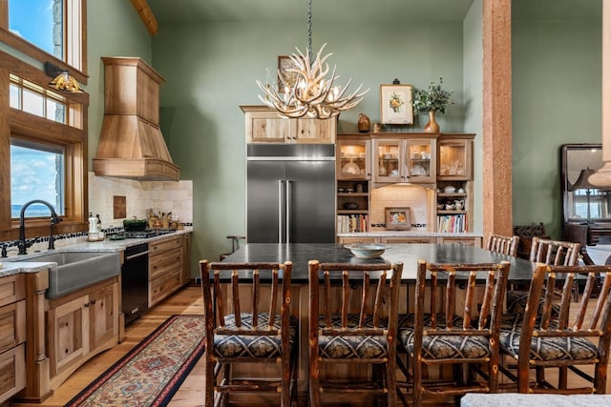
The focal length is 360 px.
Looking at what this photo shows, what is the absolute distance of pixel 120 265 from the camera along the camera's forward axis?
10.8 ft

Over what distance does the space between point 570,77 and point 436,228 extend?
3.00 metres

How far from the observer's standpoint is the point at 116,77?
424 centimetres

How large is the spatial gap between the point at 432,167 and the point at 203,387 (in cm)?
402

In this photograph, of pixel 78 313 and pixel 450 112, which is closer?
pixel 78 313

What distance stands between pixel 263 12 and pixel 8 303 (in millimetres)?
4837

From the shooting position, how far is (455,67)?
218 inches

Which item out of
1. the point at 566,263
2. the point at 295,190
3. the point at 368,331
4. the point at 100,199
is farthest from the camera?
the point at 295,190

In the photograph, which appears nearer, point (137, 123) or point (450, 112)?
point (137, 123)

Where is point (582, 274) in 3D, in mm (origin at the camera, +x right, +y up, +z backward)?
(1535, -396, -1999)

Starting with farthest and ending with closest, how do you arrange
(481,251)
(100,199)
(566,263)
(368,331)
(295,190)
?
(295,190), (100,199), (481,251), (566,263), (368,331)

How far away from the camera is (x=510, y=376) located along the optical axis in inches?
82.7

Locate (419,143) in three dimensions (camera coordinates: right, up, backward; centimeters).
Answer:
(162, 86, -514)

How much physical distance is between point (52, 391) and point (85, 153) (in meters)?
2.40

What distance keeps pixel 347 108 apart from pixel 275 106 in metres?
0.62

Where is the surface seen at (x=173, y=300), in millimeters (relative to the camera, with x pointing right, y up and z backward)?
(-1712, -1261, -4676)

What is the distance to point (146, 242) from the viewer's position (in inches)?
153

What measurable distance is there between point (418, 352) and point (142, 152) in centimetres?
362

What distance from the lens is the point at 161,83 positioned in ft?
16.3

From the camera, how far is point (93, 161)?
13.2 ft

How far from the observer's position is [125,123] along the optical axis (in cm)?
423

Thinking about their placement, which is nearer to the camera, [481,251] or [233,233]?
[481,251]

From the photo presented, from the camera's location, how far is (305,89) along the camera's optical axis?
9.36ft
